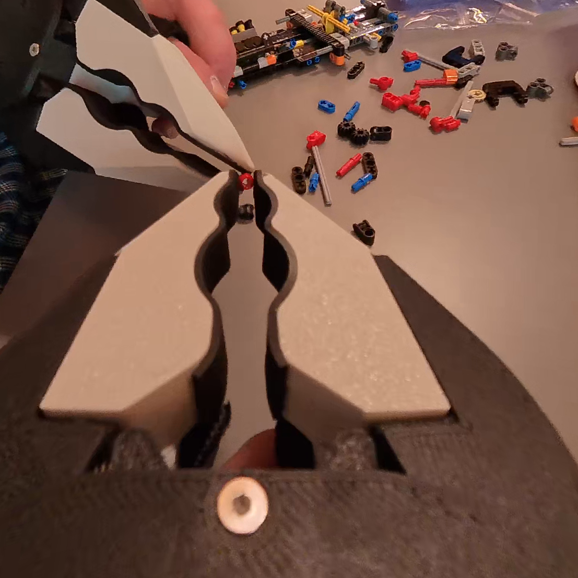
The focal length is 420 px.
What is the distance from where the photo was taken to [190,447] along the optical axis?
202 mm

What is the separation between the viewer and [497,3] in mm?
374

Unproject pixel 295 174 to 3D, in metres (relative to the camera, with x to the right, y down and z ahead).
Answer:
(0.003, -0.081, 0.283)

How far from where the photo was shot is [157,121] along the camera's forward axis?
199 millimetres

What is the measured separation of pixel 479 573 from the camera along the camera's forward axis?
5.3 cm

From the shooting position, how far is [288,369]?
0.074 metres

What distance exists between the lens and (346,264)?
94 mm

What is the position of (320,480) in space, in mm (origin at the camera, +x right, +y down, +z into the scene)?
(3, 23, 58)

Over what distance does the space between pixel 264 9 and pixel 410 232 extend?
0.336 meters

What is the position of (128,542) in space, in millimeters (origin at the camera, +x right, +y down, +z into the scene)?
(-18, 27, 50)

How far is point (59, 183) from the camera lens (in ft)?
1.017

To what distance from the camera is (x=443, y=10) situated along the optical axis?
0.381 m

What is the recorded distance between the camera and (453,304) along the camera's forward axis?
0.235 meters
